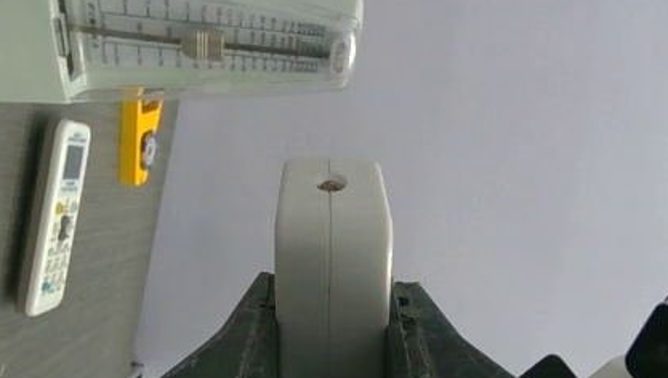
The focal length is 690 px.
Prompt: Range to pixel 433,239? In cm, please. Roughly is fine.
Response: 87

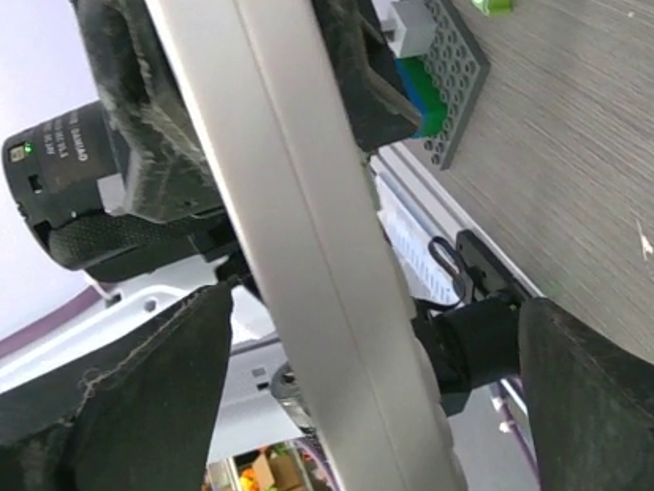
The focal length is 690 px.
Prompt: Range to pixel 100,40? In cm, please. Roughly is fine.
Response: 9

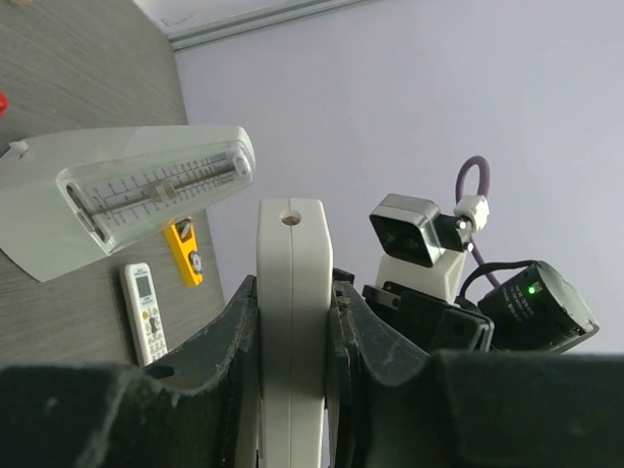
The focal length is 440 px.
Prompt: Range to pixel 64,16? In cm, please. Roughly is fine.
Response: 49

